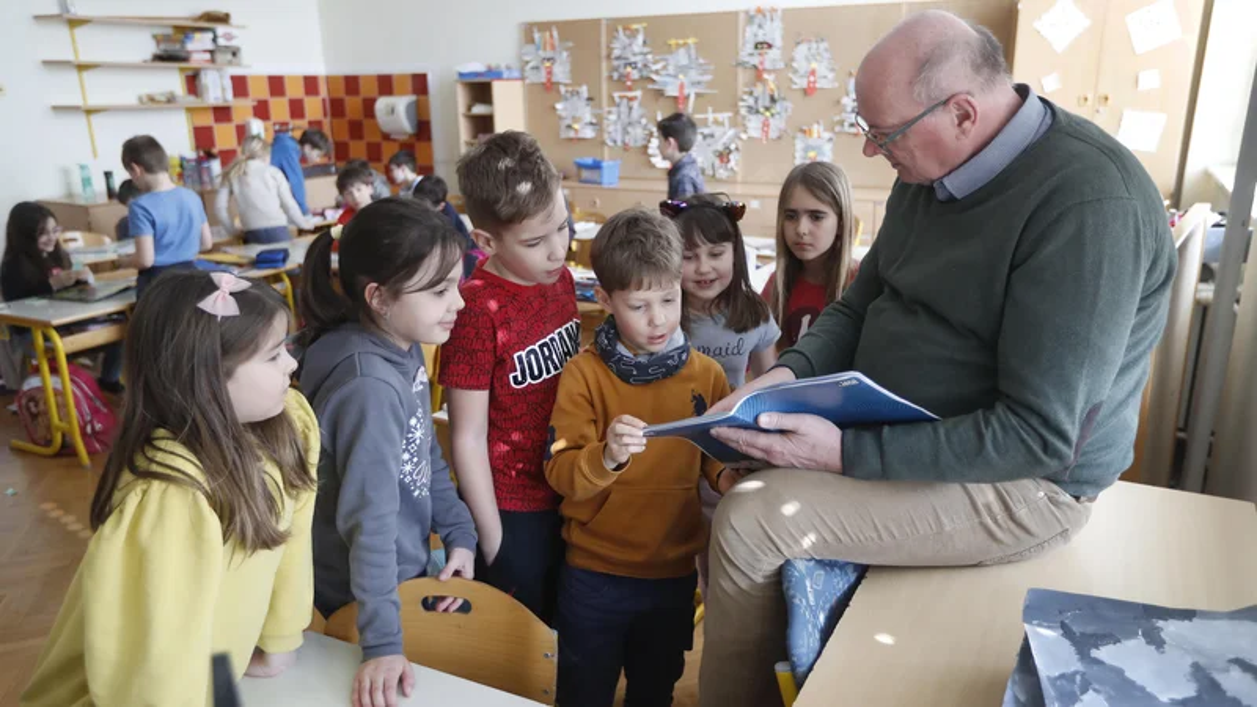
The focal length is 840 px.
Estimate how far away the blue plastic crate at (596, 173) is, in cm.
663.3
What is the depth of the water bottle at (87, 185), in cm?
610.5
